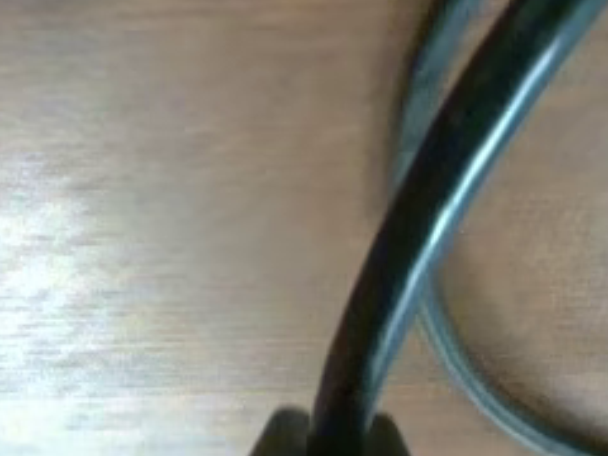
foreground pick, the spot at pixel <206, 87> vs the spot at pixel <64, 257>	the spot at pixel <206, 87>
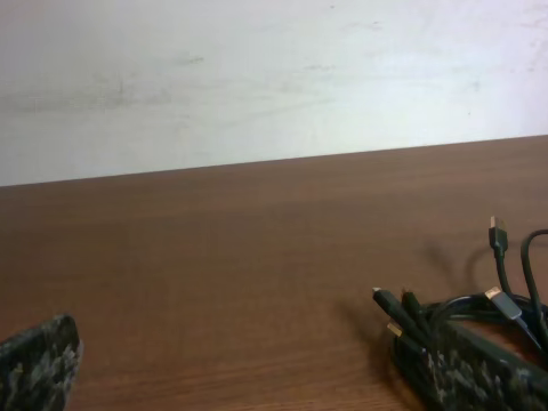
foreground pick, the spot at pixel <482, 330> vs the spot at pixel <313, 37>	the spot at pixel <482, 330>
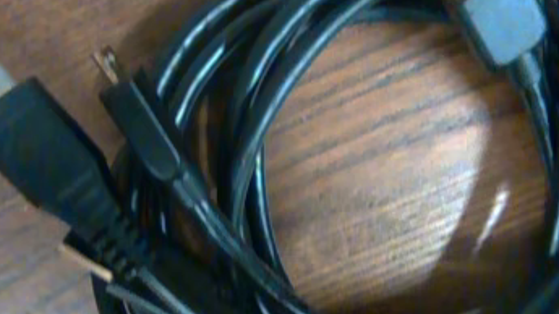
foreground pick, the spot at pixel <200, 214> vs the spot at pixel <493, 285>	the spot at pixel <200, 214>
